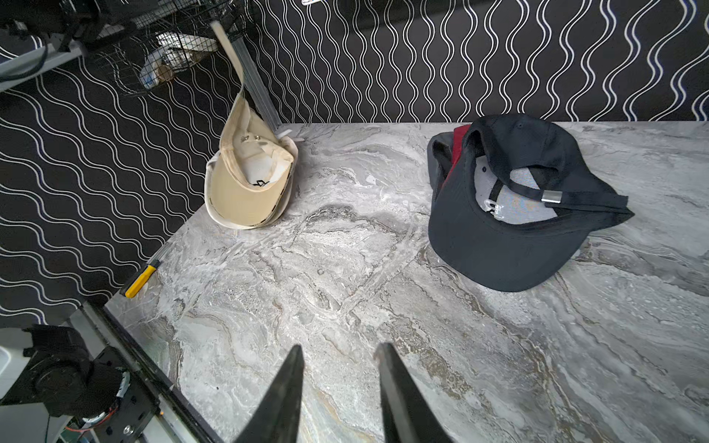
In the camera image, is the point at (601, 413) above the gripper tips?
no
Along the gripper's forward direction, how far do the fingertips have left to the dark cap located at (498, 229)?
24.0 centimeters
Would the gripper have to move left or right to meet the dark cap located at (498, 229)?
right
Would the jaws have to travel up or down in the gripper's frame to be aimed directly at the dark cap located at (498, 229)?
down
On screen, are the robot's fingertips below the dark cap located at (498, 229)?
yes
